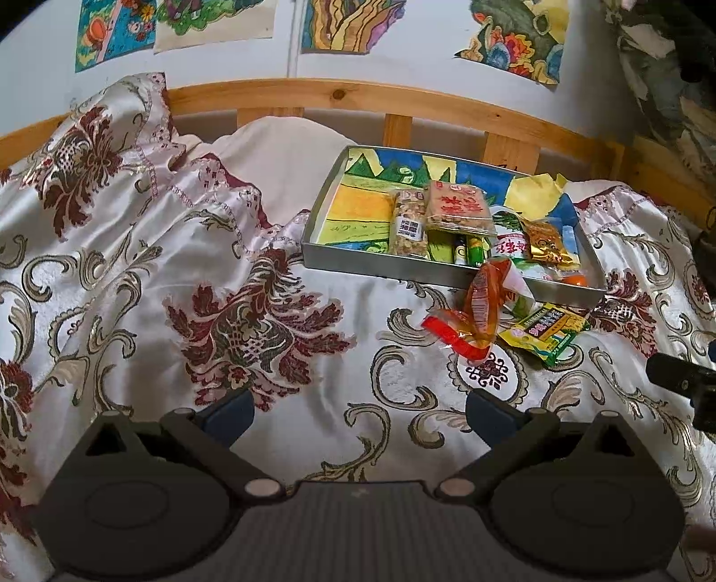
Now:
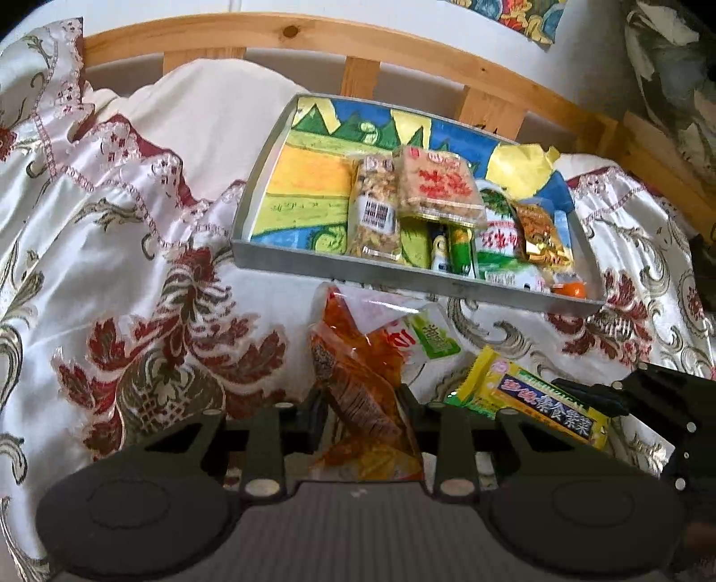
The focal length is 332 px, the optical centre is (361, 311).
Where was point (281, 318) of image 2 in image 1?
[338, 296]
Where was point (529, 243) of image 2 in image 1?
[534, 247]
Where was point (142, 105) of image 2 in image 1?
[226, 150]
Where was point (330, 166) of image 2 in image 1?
[376, 200]
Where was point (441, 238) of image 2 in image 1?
[461, 247]
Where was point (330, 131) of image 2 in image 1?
[375, 174]
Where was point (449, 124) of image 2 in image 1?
[470, 164]
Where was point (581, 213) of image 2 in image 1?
[589, 228]
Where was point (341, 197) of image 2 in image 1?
[384, 221]
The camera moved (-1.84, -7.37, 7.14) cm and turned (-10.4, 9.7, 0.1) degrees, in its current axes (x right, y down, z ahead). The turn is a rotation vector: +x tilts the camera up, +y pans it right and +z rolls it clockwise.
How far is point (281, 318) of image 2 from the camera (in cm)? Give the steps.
Same point in image 1: (338, 296)
Lens distortion: small
Corrected for the turn = (338, 296) rotated by (10.4, -9.7, -0.1) degrees = (279, 233)
Shift in y = 233 - 318 = -85 px
Pixels from centre = 233 - 311 = -78 px
Depth = (focal length · move down - pixels from centre · move ahead) / shift = (332 · (-7.37) - (-78) · 7.14) / (-85) = (-2446.84 - (-556.92)) / (-85) = -1889.92 / (-85) = 22.2 cm
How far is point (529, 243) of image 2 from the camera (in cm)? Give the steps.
Same point in image 1: (534, 247)
Lens distortion: too large to triangulate
Depth by eye ≈ 28.3 cm
